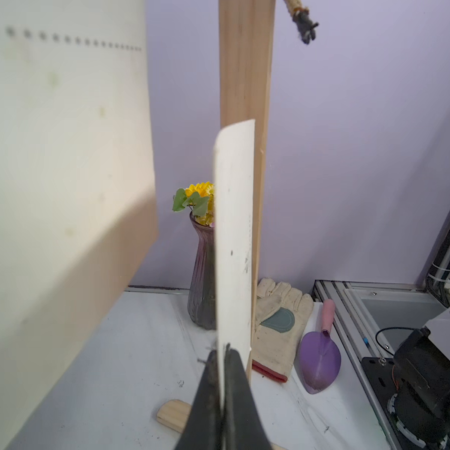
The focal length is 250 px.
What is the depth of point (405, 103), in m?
0.491
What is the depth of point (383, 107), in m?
0.493
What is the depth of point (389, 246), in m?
0.627
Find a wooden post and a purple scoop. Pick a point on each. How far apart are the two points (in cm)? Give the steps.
Wooden post: pixel (246, 16), depth: about 12.9 cm
Purple scoop: pixel (318, 352), depth: about 44.5 cm
Offset across the image: about 34.9 cm
Depth offset = 44.5 - 12.9 = 31.6 cm
Total distance = sqrt(offset across the image^2 + depth offset^2) = sqrt(34.9^2 + 31.6^2) = 47.1 cm
